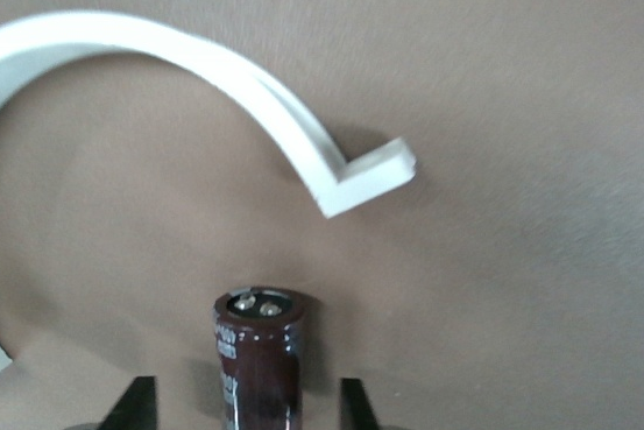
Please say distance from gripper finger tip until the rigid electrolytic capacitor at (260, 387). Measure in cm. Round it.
3 cm
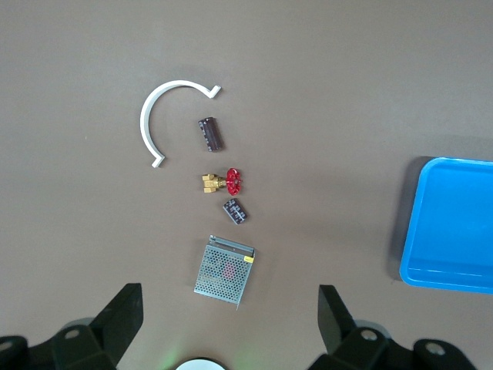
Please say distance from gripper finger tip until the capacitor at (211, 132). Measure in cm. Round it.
44 cm
